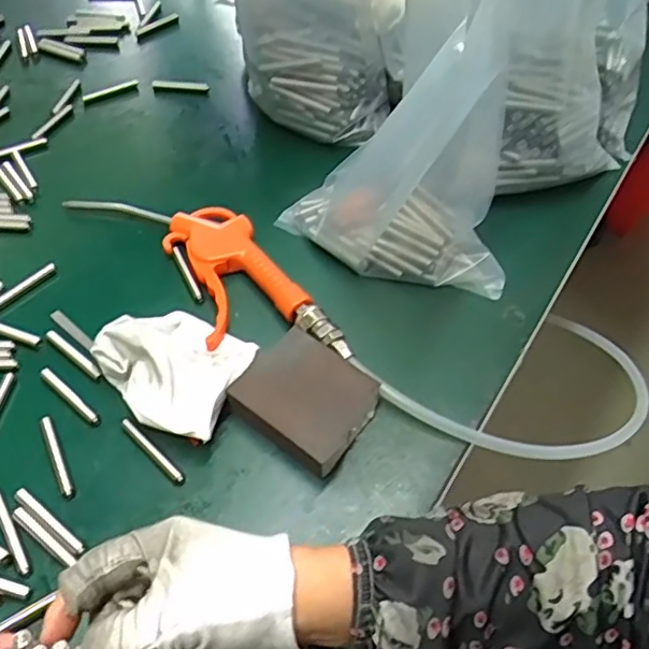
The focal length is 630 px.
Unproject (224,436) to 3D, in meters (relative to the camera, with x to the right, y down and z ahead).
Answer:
(-0.066, 0.074, 0.414)

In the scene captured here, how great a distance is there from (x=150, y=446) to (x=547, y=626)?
0.25 meters

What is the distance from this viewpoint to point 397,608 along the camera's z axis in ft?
0.93

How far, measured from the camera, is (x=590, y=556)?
29.3 cm

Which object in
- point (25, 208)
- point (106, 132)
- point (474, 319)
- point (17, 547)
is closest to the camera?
point (17, 547)

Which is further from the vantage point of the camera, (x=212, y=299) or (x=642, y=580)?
(x=212, y=299)

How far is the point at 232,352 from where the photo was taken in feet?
1.41

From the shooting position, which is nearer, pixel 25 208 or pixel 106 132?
pixel 25 208

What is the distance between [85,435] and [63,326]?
0.318ft

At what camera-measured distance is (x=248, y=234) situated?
19.67 inches

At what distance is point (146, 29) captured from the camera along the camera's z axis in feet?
2.40

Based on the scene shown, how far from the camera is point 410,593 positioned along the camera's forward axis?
0.927 feet

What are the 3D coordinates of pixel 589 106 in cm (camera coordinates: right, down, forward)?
(21.4, -17.6, 50.9)

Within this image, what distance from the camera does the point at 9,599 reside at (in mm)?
347

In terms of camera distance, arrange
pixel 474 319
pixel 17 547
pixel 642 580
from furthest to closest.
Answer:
pixel 474 319 > pixel 17 547 > pixel 642 580

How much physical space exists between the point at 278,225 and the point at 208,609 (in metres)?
0.34

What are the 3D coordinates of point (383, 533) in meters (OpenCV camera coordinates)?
(0.029, 0.102, 0.306)

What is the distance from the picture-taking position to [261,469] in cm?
39.8

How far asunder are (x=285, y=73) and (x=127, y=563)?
1.383 feet

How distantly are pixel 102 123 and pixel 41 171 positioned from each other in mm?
91

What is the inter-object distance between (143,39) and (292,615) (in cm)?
66.6

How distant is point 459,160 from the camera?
1.523 ft

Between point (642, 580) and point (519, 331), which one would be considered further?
point (519, 331)
